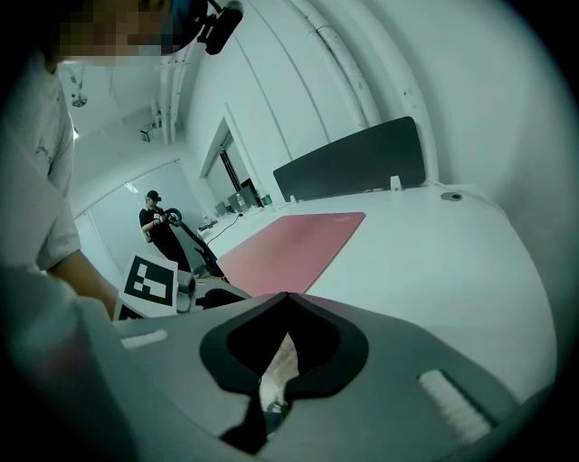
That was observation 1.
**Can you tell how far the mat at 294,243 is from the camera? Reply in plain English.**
Around 15.8 in.

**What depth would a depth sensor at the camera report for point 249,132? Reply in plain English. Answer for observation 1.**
Depth: 38.6 in.

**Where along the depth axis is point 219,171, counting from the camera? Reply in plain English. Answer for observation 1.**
It's about 82.1 in away.

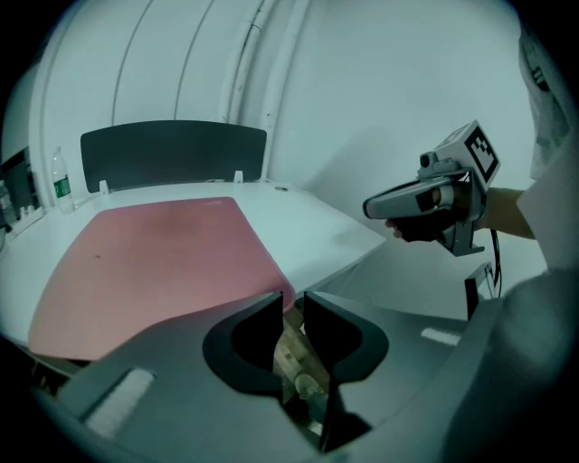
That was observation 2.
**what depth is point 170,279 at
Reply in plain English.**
Estimated at 5.6 in.

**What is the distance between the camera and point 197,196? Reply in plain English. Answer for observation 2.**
Maybe 15.3 in.

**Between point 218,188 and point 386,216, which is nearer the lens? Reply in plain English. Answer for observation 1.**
Point 386,216, it seems.

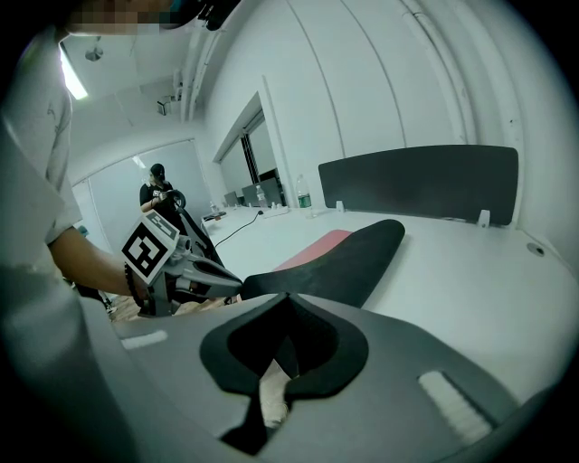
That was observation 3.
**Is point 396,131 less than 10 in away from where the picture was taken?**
no

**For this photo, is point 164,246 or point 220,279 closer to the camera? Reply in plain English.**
The nearer one is point 164,246.

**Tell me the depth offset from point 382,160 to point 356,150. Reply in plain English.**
6.4 in, approximately.

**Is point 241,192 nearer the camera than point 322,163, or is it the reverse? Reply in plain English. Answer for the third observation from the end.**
Should be point 322,163.

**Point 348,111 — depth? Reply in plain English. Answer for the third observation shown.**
20.0 in, roughly.

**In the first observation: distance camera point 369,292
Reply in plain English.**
Its depth is about 6.8 in.

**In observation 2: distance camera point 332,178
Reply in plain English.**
Roughly 22.9 in from the viewpoint.

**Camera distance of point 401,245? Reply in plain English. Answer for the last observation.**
Looks like 11.9 in.

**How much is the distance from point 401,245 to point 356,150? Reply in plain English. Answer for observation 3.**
It's about 20.1 in.

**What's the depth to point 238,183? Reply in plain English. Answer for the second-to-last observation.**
Roughly 23.4 in from the viewpoint.

